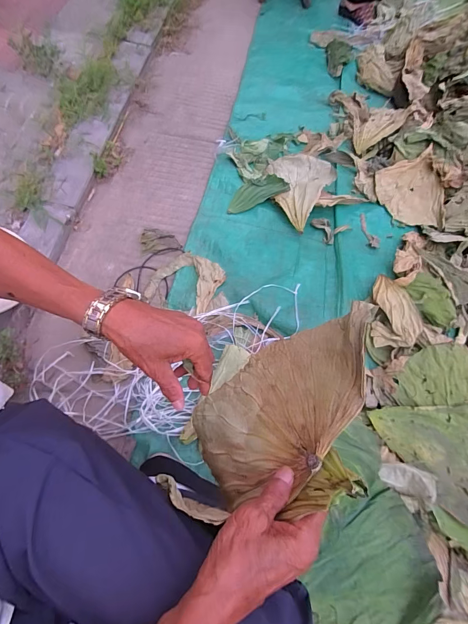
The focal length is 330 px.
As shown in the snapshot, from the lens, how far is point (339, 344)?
1.230 ft

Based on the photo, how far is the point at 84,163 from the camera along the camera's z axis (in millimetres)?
933

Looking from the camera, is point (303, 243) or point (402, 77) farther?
point (402, 77)

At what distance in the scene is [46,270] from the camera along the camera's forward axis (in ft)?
0.997

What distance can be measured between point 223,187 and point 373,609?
3.251ft

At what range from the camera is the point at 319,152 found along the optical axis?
1049 millimetres

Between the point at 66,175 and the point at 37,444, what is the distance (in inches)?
33.43

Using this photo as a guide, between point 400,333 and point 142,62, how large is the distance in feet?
4.295

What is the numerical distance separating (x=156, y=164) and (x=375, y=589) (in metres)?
1.145

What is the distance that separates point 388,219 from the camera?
38.53 inches

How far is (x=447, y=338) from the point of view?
780 millimetres

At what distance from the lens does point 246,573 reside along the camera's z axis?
231 millimetres

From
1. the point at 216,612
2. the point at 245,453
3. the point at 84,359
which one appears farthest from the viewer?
the point at 84,359

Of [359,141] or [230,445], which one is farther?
[359,141]

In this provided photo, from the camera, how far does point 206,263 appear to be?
0.852 meters

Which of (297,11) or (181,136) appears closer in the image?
(181,136)

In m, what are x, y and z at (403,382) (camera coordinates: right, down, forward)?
(0.380, 0.157, 0.733)

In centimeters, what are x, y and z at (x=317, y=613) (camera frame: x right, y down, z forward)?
(13.1, 47.6, 51.7)

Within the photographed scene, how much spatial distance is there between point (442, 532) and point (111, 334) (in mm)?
678

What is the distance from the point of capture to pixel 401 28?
118.5cm

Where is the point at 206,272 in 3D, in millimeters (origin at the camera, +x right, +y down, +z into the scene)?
(-71, -101, 841)

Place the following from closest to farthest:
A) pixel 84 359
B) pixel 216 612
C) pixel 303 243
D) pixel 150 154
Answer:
pixel 216 612
pixel 84 359
pixel 303 243
pixel 150 154

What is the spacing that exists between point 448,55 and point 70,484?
1563mm
